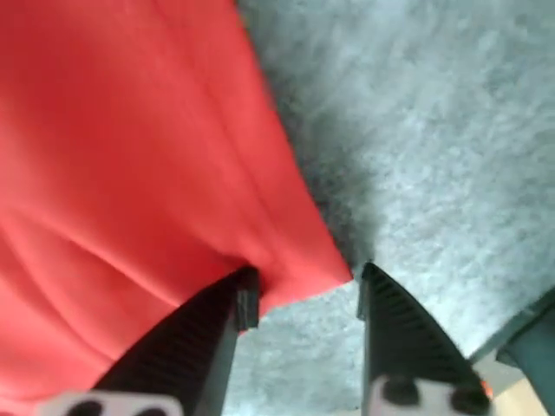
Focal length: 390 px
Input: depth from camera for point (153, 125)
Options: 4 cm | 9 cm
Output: 9 cm
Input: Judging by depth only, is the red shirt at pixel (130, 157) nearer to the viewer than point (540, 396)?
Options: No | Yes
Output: Yes
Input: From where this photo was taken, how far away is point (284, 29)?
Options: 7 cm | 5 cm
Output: 7 cm
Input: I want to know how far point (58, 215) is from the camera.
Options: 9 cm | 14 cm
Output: 9 cm
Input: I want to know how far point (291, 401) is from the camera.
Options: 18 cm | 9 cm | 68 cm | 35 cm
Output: 18 cm
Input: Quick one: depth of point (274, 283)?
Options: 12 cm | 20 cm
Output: 12 cm
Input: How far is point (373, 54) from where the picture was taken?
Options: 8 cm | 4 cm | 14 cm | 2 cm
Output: 8 cm
